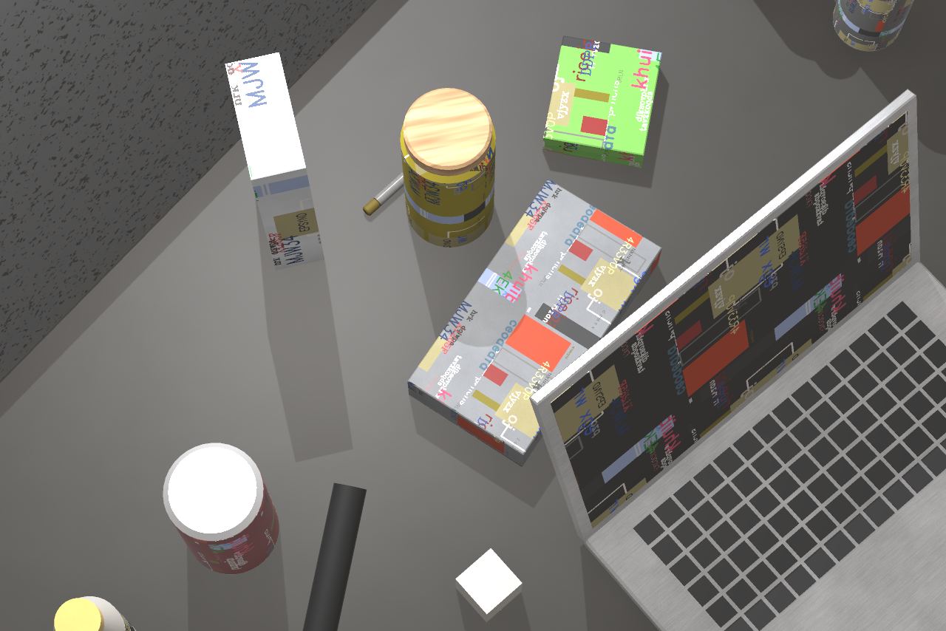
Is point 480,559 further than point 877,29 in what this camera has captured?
No

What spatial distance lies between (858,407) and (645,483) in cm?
16.6

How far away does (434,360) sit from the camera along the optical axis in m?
1.448

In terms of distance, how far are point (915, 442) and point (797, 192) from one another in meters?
0.246

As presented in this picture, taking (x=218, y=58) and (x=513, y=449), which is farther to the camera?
(x=218, y=58)

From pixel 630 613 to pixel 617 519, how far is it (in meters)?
0.067

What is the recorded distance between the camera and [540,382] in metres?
1.443

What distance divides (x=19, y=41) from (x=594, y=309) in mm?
576

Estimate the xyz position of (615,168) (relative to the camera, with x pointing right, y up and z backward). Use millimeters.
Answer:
(107, 111, -1534)

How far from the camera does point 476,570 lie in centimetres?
140.5

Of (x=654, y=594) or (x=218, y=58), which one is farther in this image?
(x=218, y=58)

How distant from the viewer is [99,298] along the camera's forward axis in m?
1.502

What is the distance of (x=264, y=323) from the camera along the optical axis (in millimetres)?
1495

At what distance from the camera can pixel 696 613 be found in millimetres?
1416

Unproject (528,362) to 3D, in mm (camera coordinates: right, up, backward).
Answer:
(39, -33, -1448)

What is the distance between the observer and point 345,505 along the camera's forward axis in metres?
1.306

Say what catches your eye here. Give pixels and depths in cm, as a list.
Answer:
- can (221, 507): 132.7 cm

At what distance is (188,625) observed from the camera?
4.677 ft
